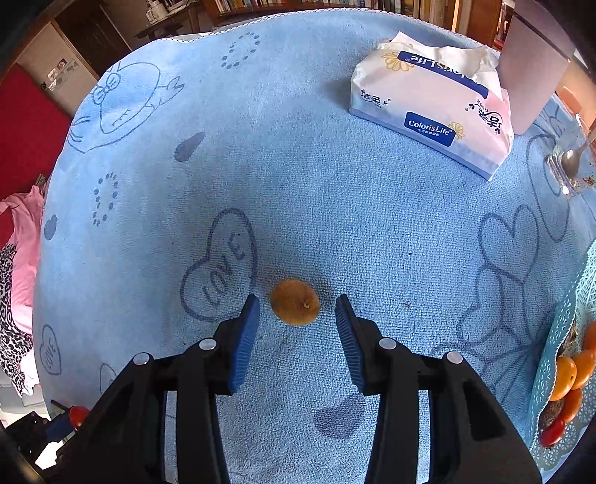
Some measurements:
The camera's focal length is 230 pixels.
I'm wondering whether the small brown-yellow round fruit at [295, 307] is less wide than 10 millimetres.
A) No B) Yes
A
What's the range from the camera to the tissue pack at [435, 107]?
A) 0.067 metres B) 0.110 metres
B
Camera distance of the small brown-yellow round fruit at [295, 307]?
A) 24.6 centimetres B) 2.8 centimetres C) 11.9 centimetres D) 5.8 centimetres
C
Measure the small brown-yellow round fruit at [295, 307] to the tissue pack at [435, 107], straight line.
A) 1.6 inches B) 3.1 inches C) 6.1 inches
C
